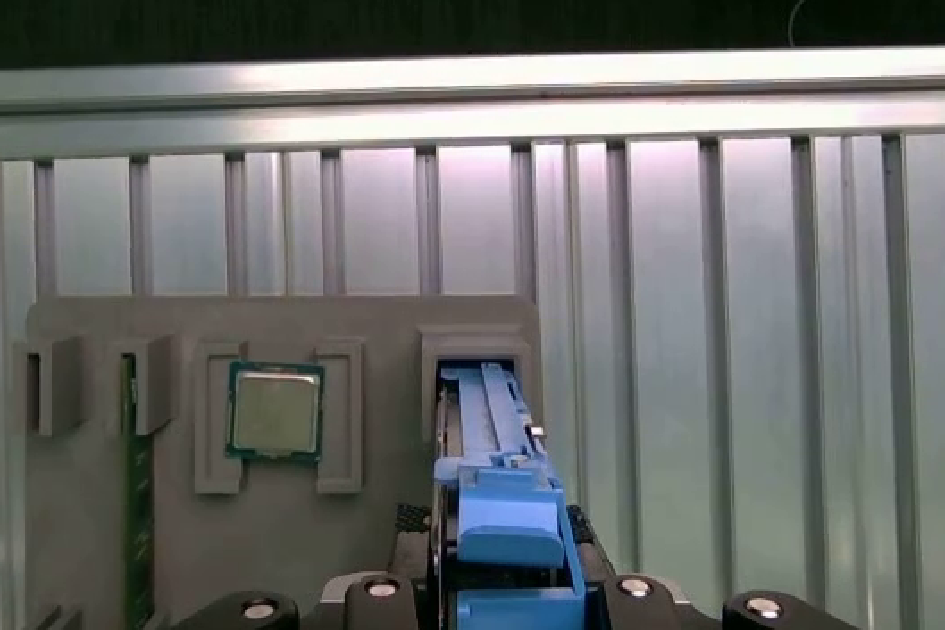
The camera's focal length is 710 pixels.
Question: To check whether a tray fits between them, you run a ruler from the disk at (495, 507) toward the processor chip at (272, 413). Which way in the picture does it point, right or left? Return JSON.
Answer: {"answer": "left"}

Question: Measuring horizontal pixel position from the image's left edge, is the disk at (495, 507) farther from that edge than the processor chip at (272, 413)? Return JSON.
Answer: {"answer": "yes"}

